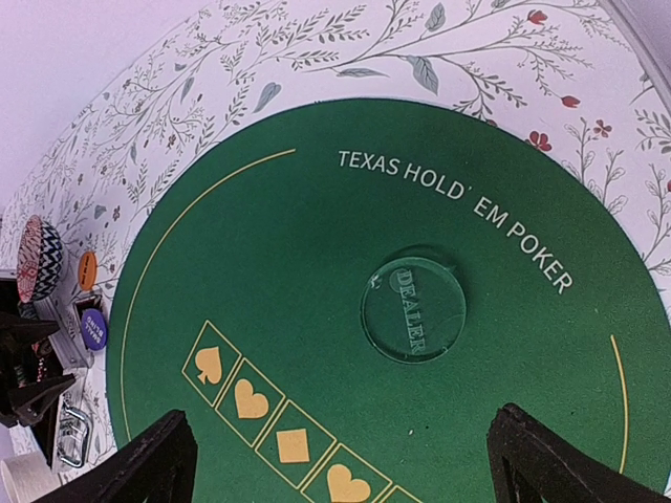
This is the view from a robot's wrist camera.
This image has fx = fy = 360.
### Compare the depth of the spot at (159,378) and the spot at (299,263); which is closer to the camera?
The spot at (299,263)

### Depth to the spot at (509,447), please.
0.082 m

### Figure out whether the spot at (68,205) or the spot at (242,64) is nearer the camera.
The spot at (242,64)

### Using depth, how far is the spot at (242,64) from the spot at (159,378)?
0.295 m

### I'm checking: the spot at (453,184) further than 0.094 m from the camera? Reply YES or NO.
YES

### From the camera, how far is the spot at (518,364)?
0.170 m

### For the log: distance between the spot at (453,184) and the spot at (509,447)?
0.151 m

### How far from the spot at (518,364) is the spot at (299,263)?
0.148 m

